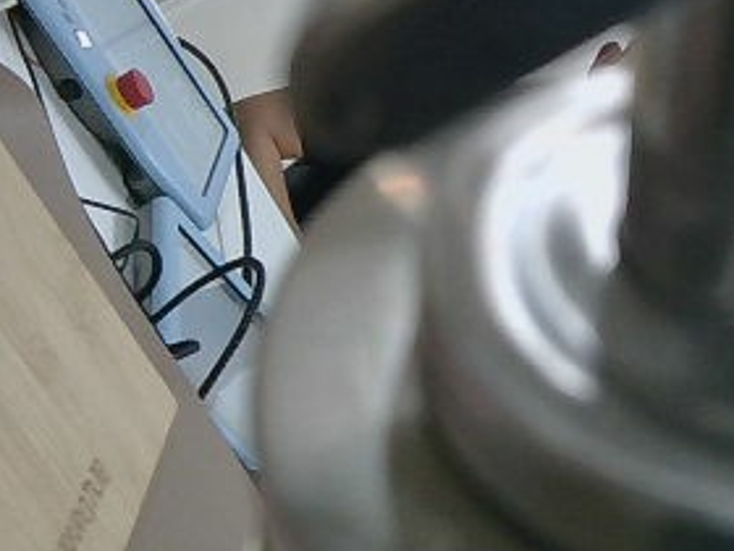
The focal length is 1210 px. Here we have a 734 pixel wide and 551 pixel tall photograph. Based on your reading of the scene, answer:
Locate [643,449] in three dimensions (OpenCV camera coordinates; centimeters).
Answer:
(2.3, 1.4, 10.0)

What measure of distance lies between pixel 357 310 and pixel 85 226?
45.8 cm

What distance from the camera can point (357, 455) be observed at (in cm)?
11.3

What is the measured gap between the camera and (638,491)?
0.10 metres

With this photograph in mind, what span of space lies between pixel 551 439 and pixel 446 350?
0.56 inches

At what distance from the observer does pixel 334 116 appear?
99 mm

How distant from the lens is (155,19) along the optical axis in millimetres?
1074

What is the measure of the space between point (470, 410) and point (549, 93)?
36mm

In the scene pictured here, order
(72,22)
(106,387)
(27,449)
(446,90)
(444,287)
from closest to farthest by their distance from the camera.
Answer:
(446,90)
(444,287)
(27,449)
(106,387)
(72,22)

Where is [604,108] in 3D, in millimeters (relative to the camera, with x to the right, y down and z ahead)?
(25, -17, 124)

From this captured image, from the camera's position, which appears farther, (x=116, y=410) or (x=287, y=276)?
(x=116, y=410)

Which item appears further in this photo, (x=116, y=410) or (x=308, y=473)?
(x=116, y=410)

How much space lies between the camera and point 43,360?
45.6 centimetres

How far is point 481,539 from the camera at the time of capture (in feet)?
0.35

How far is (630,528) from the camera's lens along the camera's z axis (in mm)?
99

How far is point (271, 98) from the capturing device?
5.263 feet

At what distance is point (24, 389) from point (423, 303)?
34.1 cm

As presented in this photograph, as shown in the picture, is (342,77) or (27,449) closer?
(342,77)

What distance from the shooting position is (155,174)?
3.027ft

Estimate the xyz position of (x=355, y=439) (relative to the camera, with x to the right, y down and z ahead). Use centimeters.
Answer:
(-0.1, 1.5, 11.4)

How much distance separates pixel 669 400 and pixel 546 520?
15 mm

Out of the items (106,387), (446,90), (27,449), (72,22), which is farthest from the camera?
(72,22)
